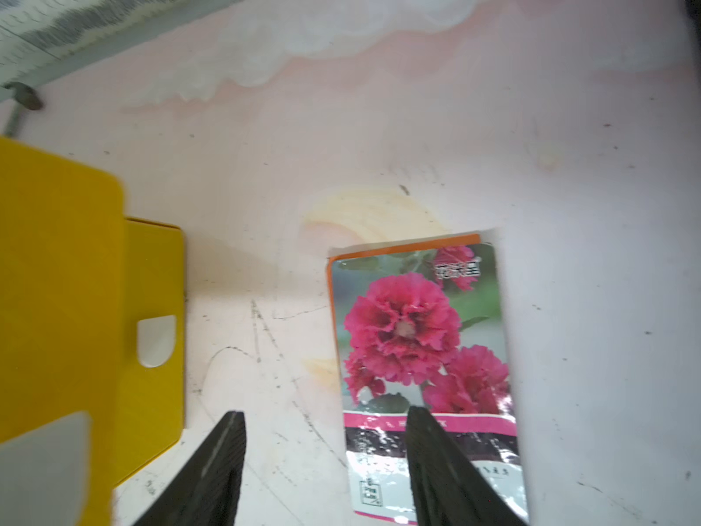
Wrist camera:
Tell me the distance from the viewpoint to point (449, 424). Use cm. Roughly is fine. Just the number. -> 21
Distance from point (357, 303) to point (341, 98), in cm? Roughly is fine. Just the number. -> 15
Now determine: point (536, 212) or point (341, 98), which is farther from the camera? -> point (341, 98)
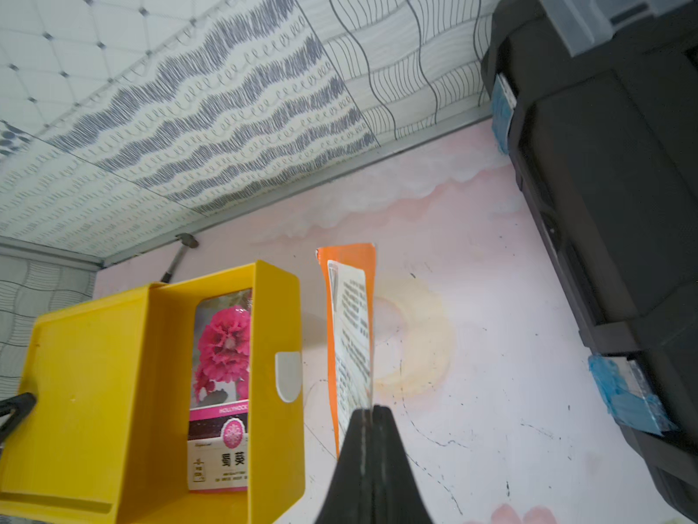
Tell me the distance from the viewpoint to point (627, 183). Use cm. Roughly is fine. Just the number. -> 17
Distance from point (534, 180) to point (212, 324), in cm? Roughly is fine. Just the number. -> 36
Now determine: point (534, 180) or point (212, 324), which is farther from the camera? -> point (212, 324)
